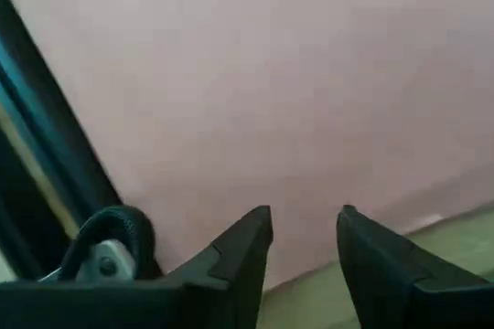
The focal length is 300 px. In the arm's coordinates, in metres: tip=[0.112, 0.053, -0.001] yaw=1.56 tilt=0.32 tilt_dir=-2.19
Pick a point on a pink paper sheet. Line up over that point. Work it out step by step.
Pink paper sheet: at (297, 101)
Spot straight below the gripper: (306, 205)
Error right in the picture ≈ -0.004 m
Error up in the picture ≈ 0.043 m
Picture right, in the arm's axes = (cos(yaw), sin(yaw)) = (cos(1.56), sin(1.56)) = (0.011, 1.000)
Picture up, in the arm's axes = (-sin(yaw), cos(yaw)) = (-1.000, 0.011)
Move = error right · picture right + error up · picture up = -0.004 · (0.011, 1.000) + 0.043 · (-1.000, 0.011) = (-0.043, -0.004) m
Target = tip + move = (0.112, 0.053) + (-0.043, -0.004) = (0.069, 0.049) m
Length of the move = √((-0.043)² + (-0.004)²) = 0.043 m
Lined up before the move (within 0.02 m)? 0.043 ≥ 0.02, so no
